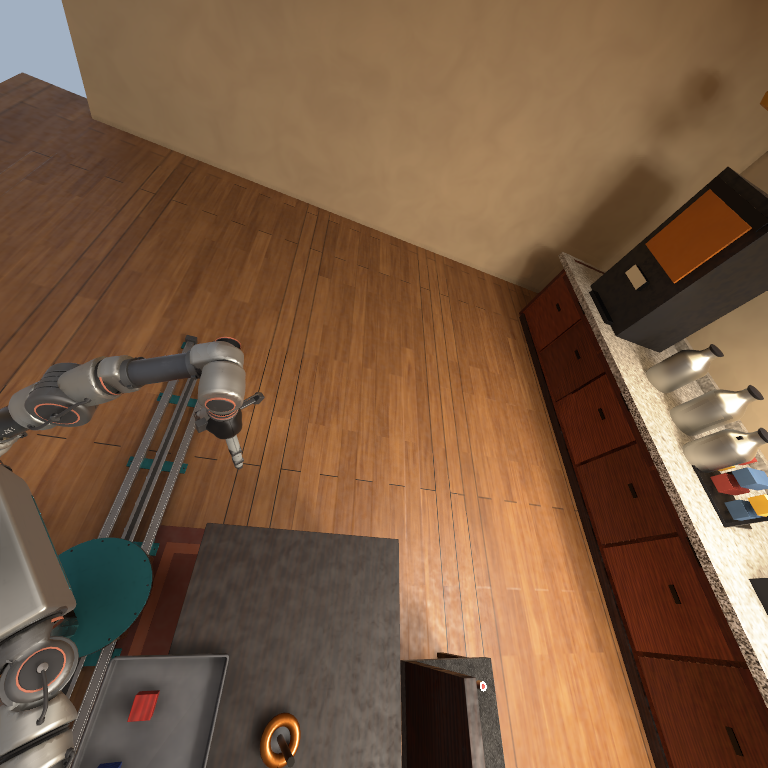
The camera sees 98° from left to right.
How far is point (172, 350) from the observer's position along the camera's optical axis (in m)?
2.35

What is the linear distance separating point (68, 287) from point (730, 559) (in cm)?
470.0

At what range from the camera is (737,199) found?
2445 mm

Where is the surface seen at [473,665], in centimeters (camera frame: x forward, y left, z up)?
(163.0, -43.8, -137.8)

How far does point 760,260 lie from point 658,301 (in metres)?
0.61

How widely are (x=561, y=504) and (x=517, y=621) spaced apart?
1.12 meters

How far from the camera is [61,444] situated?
5.993 feet

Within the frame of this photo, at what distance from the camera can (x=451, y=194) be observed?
3814 mm

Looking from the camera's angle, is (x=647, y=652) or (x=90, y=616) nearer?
(x=90, y=616)

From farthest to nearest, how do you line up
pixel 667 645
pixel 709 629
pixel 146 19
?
pixel 146 19 > pixel 667 645 > pixel 709 629

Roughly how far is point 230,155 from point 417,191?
2031mm

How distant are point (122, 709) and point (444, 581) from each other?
1.77 metres

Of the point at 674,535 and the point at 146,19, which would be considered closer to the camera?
the point at 674,535

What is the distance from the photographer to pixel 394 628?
4.325ft

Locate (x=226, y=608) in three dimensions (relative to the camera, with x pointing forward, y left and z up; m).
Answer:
(1.155, 0.546, -0.778)

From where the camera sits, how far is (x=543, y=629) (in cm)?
232.4

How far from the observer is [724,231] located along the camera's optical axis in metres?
2.48

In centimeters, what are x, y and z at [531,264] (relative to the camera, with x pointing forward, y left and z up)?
(456.9, -202.4, 164.0)

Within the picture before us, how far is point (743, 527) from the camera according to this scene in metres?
2.29

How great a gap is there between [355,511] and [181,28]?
4.10 m

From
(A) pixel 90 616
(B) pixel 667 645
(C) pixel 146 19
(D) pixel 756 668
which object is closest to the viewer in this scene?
(A) pixel 90 616

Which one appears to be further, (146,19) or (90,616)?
(146,19)

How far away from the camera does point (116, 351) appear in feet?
7.21
